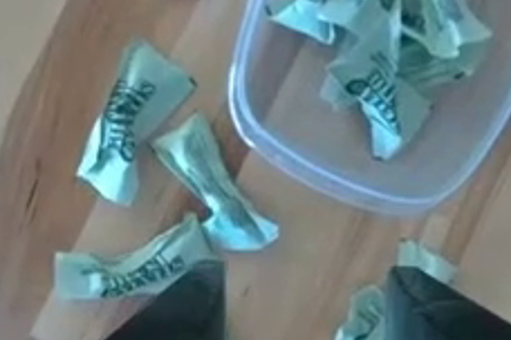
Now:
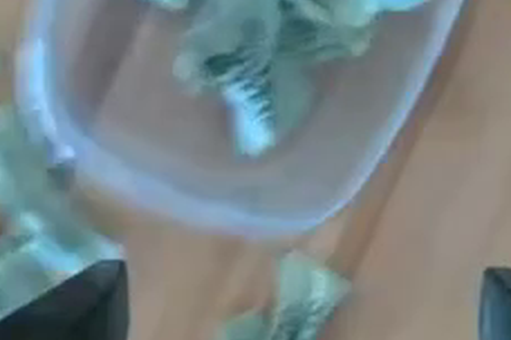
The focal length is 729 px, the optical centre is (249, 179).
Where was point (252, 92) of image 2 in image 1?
[381, 107]
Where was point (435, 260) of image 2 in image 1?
out of view
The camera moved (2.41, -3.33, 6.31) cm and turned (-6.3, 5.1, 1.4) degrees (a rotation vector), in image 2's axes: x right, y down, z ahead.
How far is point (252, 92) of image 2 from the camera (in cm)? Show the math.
Match in image 1: (381, 107)
Lens distortion: small
Without the rotation = (381, 107) rotated by (6.3, -5.1, -1.4) degrees = (314, 24)
Shift in y = 24 − 92 = -68 px
Pixels from centre = 24 − 179 = -155 px
Depth = (focal length × move down − pixels from centre × move ahead) ÷ shift = (729 × (-3.33) − (-155) × 6.31) ÷ (-68) = (-2427.57 − (-978.05)) ÷ (-68) = -1449.52 ÷ (-68) = 21.3 cm
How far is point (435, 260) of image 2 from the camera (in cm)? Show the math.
Match in image 1: out of view, so can't triangulate
Estimated depth ≈ 25.2 cm
